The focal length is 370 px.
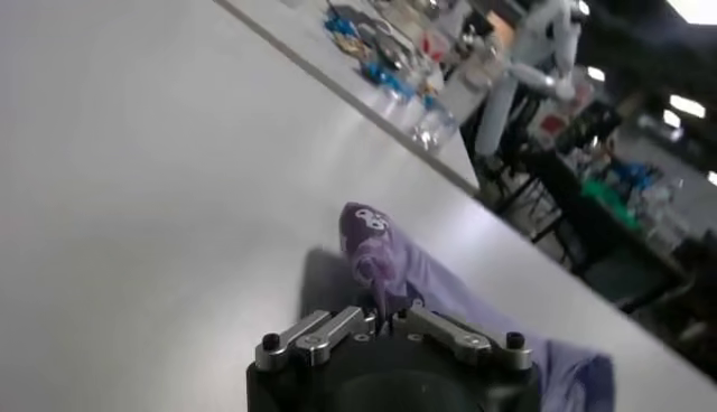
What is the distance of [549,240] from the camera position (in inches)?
151.28

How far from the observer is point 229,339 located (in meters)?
0.189

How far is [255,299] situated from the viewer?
0.217 m

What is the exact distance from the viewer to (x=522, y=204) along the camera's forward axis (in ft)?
13.410

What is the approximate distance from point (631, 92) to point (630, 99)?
11.1 cm

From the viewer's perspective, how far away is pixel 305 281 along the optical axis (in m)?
0.251

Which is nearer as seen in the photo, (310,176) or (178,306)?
(178,306)

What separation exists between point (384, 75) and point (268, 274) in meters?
0.668

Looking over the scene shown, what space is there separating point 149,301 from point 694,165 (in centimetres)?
866.9

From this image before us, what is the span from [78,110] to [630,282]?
9.491 ft

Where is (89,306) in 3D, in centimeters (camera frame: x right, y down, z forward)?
(-11.9, 4.1, 16.1)

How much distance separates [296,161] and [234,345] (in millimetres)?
203

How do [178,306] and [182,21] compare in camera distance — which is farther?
[182,21]

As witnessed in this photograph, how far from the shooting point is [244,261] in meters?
0.231

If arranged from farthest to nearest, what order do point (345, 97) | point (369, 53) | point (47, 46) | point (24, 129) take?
point (369, 53), point (345, 97), point (47, 46), point (24, 129)

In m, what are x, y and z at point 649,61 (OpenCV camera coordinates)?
(4.751, -2.468, 5.985)

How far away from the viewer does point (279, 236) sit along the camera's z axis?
266mm

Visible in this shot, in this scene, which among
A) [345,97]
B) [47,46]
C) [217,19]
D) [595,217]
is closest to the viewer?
[47,46]

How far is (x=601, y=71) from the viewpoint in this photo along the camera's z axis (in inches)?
246.38

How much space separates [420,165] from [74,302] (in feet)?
1.573

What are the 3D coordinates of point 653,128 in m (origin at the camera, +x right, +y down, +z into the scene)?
(5.140, -1.459, 6.375)

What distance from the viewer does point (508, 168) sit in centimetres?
410.1
